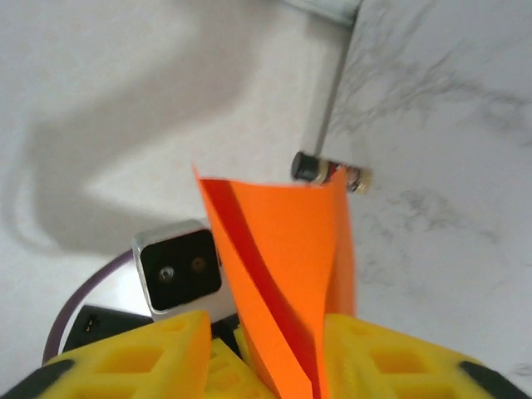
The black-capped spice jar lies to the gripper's right.
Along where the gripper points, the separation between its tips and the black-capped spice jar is thirty-four centimetres.
